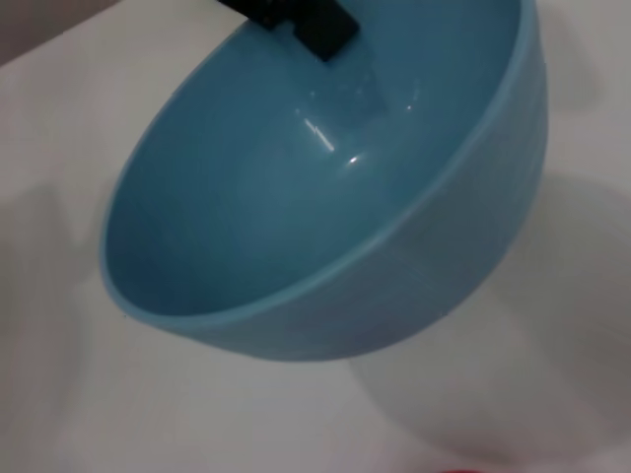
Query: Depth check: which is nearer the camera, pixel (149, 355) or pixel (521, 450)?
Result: pixel (521, 450)
